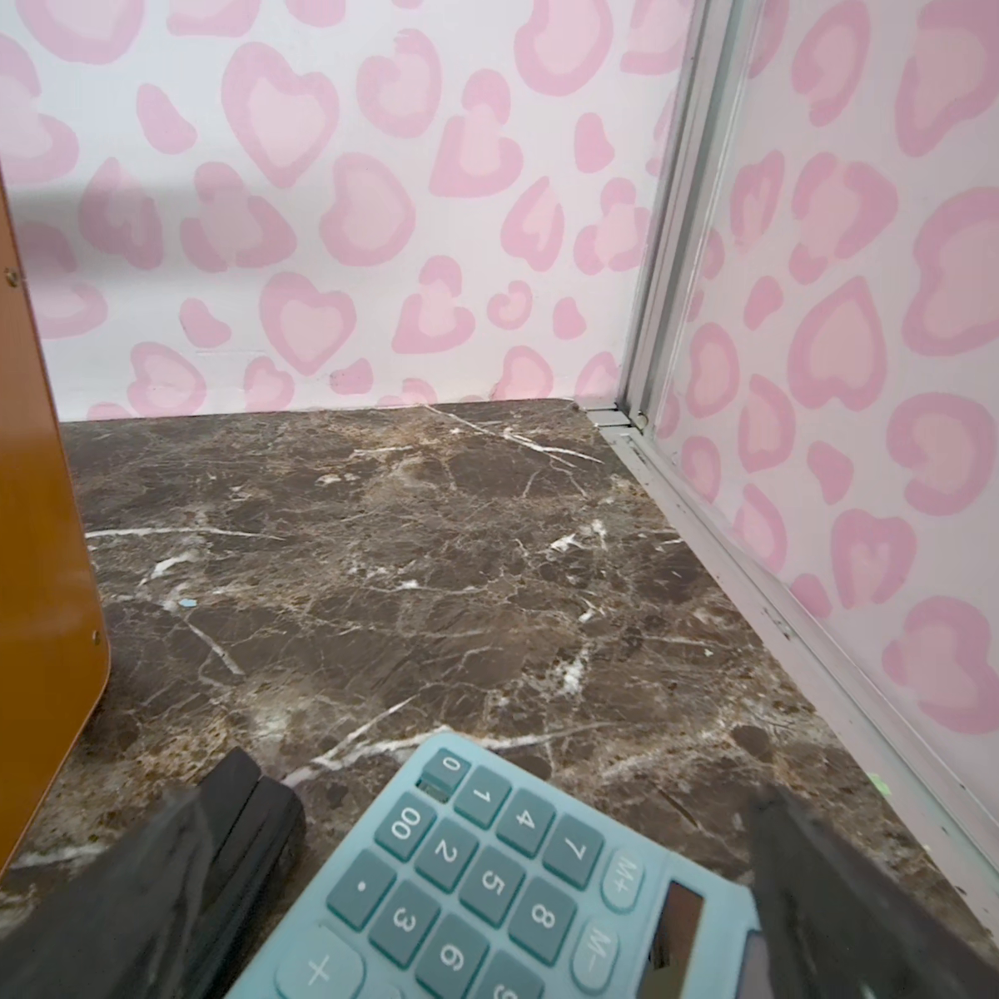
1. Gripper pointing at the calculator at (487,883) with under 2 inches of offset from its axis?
No.
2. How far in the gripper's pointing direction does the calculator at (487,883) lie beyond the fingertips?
Around 0.039 meters.
